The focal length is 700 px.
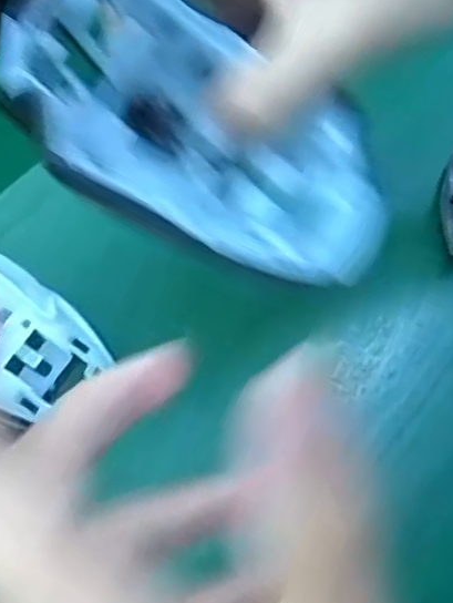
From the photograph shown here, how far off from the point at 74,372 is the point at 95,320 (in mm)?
25

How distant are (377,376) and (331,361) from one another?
2.2 cm

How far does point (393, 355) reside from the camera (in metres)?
0.331

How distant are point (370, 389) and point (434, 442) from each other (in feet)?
0.123

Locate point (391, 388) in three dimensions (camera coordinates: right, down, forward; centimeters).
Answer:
(7.7, 4.0, 32.7)

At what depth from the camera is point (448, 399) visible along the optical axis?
329 millimetres

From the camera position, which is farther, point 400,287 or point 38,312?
point 400,287

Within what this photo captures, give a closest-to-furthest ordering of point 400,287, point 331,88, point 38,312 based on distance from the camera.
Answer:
point 331,88 → point 38,312 → point 400,287

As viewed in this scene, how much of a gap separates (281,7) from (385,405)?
193 millimetres

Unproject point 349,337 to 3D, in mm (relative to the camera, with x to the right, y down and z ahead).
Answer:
(58, 17, 332)

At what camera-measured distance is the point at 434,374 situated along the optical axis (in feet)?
1.085

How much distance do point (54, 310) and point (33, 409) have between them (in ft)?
0.140

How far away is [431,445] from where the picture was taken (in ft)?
1.059

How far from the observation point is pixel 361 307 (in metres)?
0.337

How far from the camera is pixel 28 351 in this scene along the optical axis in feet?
1.013

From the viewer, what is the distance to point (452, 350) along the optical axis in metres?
0.334

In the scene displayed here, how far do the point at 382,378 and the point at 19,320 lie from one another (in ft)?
0.541

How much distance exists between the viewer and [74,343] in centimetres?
31.7

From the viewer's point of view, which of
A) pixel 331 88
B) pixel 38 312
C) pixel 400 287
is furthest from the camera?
pixel 400 287

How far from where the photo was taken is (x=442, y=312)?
34.0 cm

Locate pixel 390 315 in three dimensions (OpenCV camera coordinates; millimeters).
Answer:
(79, 7, 337)
